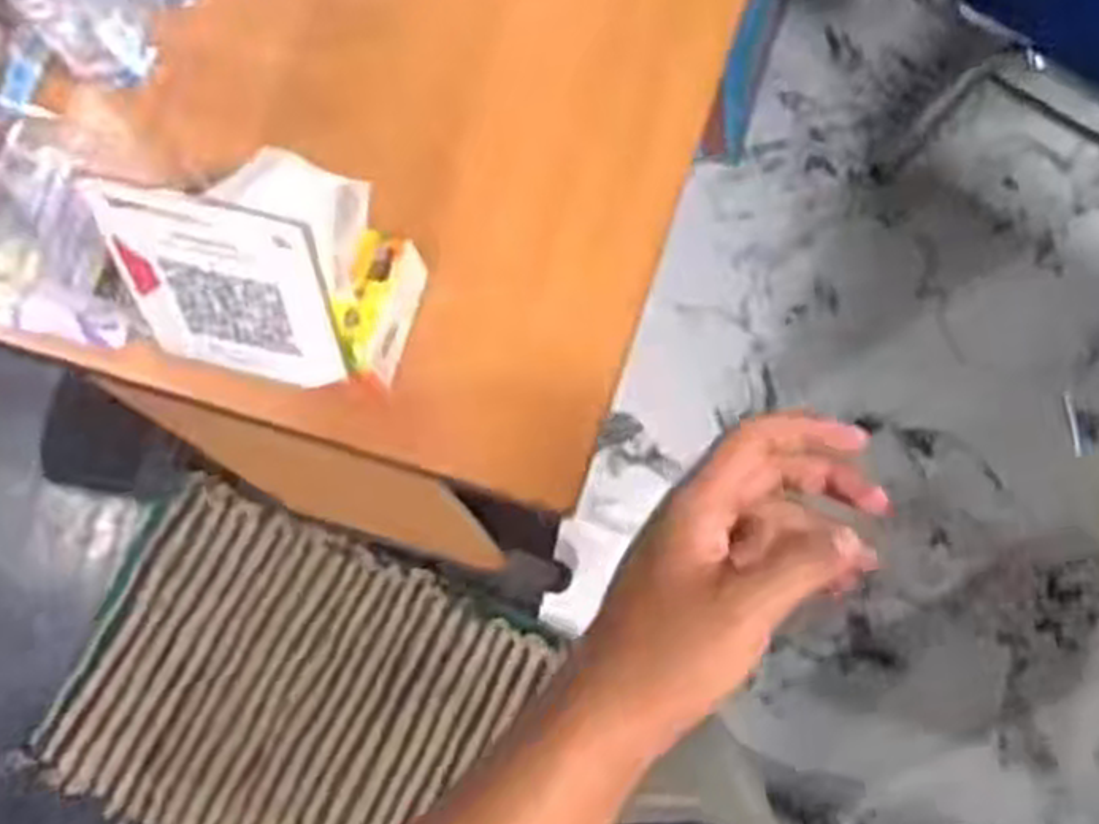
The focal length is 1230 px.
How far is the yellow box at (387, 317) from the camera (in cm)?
90.0
